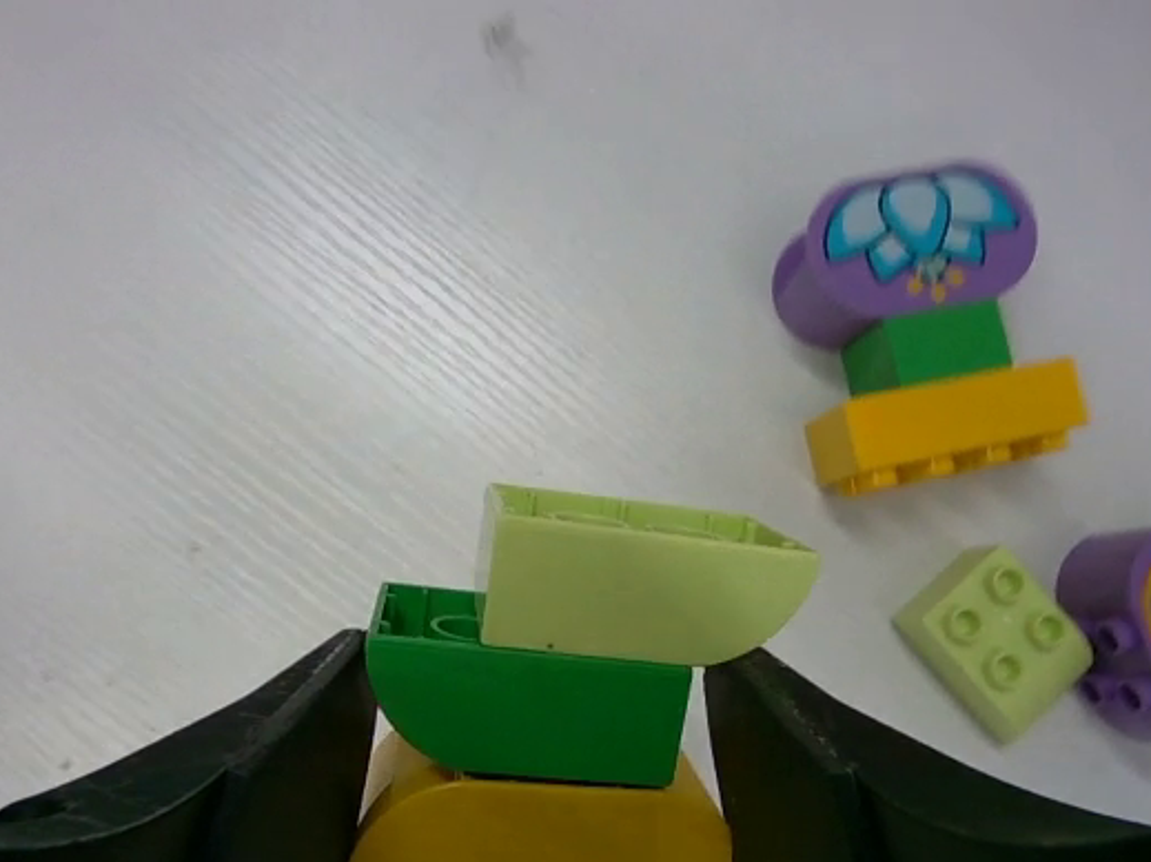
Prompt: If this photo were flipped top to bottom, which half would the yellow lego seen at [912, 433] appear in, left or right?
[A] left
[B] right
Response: [B] right

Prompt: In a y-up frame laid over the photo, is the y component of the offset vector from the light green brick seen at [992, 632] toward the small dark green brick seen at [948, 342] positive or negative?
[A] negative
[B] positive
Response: [B] positive

